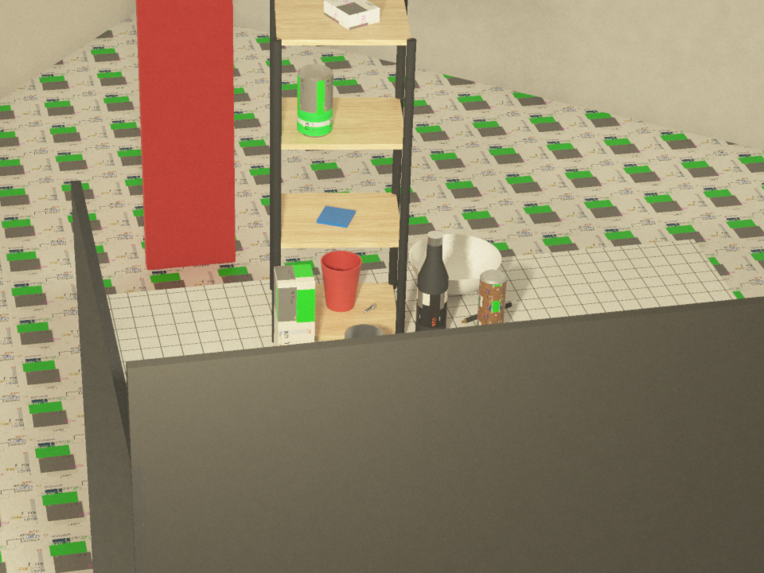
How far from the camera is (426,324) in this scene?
3888 mm

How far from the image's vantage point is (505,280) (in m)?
3.876

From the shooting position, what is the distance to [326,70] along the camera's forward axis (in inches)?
144.78

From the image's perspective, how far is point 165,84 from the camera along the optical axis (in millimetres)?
5641

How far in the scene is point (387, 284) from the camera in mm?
4081

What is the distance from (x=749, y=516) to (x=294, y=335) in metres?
0.912

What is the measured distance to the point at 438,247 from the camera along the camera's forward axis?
3.817 meters

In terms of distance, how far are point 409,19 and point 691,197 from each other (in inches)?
51.74

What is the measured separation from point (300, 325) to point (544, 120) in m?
3.251

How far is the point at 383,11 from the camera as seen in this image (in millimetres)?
3697

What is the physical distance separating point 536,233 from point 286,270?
2.536m

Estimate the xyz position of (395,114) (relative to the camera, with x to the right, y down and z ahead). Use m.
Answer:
(0.026, -0.326, 3.803)

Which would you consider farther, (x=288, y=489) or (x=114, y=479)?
(x=114, y=479)

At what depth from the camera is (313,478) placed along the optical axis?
3.202 meters

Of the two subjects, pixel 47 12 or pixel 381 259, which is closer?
pixel 381 259

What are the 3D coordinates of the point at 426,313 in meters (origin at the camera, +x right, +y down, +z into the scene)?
(0.085, 0.052, 3.876)

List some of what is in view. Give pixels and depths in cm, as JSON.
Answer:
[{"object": "bowl", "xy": [460, 260], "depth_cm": 415.9}, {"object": "can", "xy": [314, 100], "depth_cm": 366.9}]

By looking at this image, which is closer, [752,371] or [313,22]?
[752,371]
